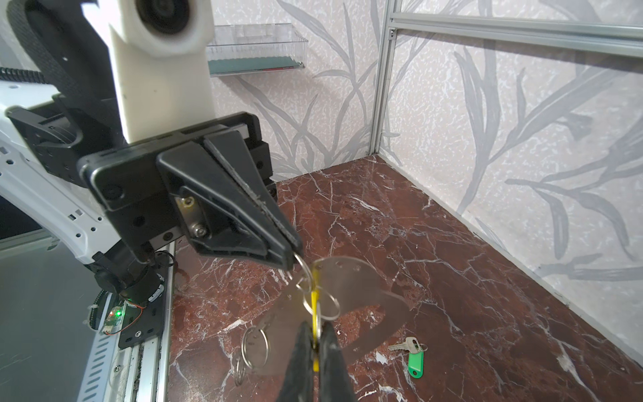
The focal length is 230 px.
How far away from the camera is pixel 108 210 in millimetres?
111

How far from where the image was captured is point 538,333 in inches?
15.67

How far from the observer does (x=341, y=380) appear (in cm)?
6.4

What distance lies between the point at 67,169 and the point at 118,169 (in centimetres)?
14.9

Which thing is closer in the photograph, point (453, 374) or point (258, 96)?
point (453, 374)

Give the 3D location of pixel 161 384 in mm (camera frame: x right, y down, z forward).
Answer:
(-248, 278, 368)

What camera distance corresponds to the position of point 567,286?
0.45m

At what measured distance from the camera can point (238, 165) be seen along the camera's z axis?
119mm

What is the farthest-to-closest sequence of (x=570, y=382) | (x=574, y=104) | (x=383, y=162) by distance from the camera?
(x=383, y=162), (x=574, y=104), (x=570, y=382)

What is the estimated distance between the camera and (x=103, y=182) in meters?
0.10

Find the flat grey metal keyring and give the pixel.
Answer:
[362, 285]

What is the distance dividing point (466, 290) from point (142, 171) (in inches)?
22.00

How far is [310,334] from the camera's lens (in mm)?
83

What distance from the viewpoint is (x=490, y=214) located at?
563 millimetres

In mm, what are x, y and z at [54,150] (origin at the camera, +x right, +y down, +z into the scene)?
(-209, -40, 183)

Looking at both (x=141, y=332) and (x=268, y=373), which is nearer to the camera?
(x=268, y=373)

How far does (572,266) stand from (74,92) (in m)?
0.75

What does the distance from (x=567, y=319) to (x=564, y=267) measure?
96mm
